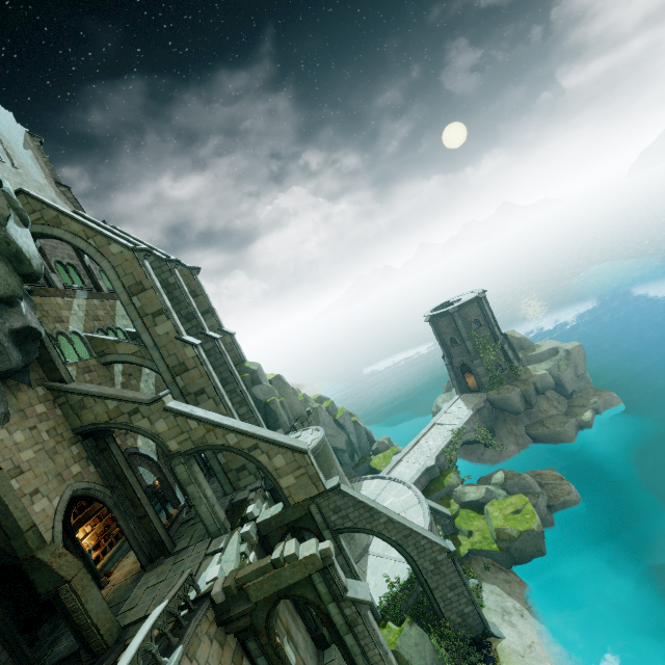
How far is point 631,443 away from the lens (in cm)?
3189

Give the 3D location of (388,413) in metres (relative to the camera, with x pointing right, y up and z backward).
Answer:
(11.60, -16.80, -69.38)

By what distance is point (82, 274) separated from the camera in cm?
2297

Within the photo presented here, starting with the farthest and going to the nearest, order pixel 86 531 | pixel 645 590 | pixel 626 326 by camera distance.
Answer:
pixel 626 326
pixel 645 590
pixel 86 531

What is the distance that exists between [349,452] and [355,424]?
318 centimetres

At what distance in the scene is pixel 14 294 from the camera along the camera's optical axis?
13508mm

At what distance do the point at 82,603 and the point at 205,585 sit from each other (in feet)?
13.9

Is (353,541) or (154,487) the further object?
(353,541)

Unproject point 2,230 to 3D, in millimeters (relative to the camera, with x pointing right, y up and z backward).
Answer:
(-13069, 4054, -13172)

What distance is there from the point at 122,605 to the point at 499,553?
2125 cm

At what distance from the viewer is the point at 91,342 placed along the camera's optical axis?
64.9ft

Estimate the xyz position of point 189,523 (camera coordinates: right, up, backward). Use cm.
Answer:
(-833, -1111, -1938)

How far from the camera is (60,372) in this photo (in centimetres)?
1590

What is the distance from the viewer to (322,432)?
23609 millimetres

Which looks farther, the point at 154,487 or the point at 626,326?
the point at 626,326

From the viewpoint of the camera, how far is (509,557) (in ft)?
70.1

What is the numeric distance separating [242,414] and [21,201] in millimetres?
18457

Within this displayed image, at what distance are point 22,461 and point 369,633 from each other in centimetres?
1518

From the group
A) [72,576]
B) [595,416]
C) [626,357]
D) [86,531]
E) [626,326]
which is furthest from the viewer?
[626,326]

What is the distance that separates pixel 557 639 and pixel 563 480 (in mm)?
11518

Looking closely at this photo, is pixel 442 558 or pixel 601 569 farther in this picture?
pixel 601 569

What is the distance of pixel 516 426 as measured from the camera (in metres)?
33.5

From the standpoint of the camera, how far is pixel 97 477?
1596cm
